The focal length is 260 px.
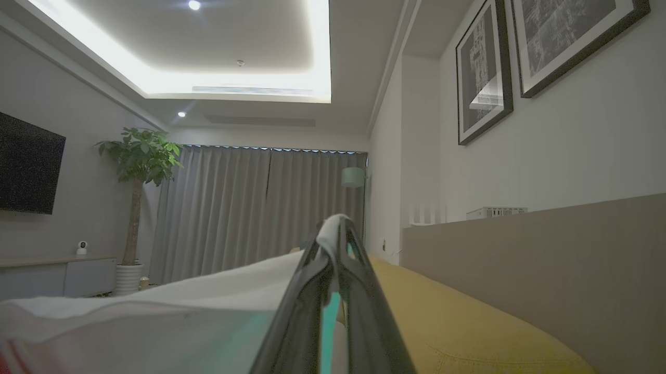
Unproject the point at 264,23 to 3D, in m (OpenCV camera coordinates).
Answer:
(-0.549, -1.490, 2.032)

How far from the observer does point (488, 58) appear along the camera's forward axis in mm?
1148

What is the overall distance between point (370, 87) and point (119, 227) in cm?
335.6

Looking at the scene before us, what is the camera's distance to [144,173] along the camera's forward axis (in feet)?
9.88

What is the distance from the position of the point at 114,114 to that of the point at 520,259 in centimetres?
390.8

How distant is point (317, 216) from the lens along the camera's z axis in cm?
366.2

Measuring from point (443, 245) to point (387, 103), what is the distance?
175.2 centimetres

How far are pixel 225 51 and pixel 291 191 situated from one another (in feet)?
6.17

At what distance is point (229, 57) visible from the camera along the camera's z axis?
2.46 metres

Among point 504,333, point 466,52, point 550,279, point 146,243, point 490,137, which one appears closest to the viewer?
point 504,333

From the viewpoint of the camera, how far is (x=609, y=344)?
0.37 meters

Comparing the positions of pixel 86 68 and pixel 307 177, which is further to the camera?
pixel 307 177

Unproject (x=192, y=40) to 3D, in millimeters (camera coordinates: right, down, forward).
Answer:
(-1265, -1516, 2258)

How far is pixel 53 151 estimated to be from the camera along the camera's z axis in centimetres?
216.6

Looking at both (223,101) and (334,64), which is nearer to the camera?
(334,64)

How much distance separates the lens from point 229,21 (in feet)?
6.65

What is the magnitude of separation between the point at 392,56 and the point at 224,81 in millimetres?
1873

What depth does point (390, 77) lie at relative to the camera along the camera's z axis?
230.3 cm

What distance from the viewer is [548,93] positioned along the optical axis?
841 mm

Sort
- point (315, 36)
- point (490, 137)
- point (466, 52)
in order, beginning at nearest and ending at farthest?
point (490, 137) → point (466, 52) → point (315, 36)

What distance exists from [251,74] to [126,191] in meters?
2.11

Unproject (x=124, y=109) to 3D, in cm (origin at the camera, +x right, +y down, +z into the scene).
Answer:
(-249.5, -118.8, 299.7)

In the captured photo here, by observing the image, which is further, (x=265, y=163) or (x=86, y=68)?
(x=265, y=163)
